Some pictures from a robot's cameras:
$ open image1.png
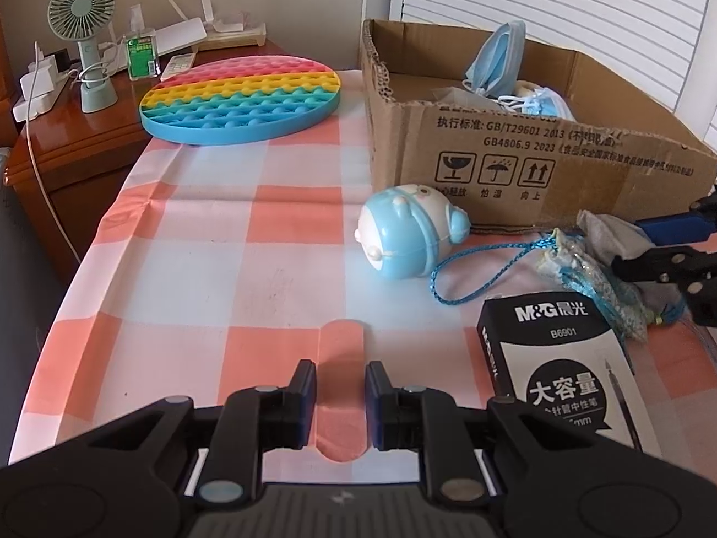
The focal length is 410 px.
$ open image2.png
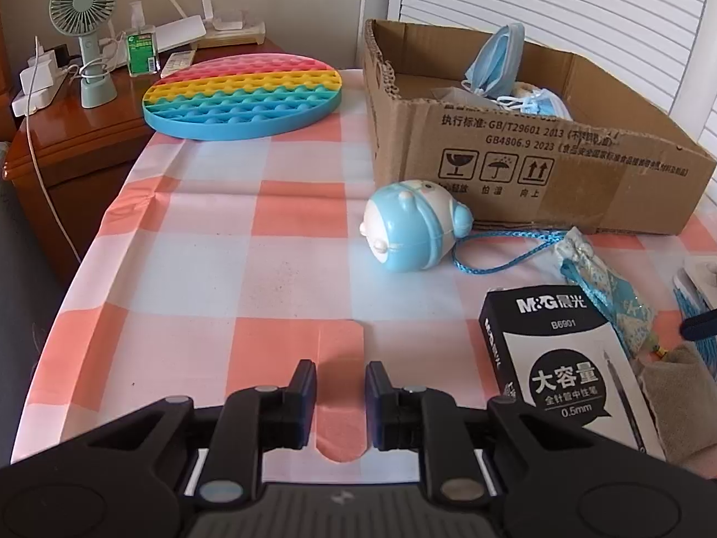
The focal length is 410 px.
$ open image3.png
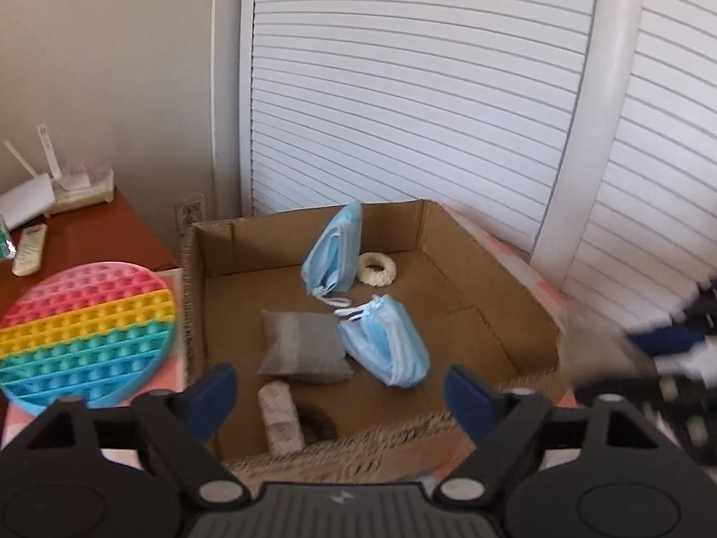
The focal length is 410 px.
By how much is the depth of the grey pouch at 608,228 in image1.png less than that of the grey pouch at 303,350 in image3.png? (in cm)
10 cm.

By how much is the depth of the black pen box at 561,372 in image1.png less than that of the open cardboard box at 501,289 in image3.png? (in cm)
19 cm.

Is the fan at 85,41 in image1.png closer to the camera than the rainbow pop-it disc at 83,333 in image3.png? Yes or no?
No.

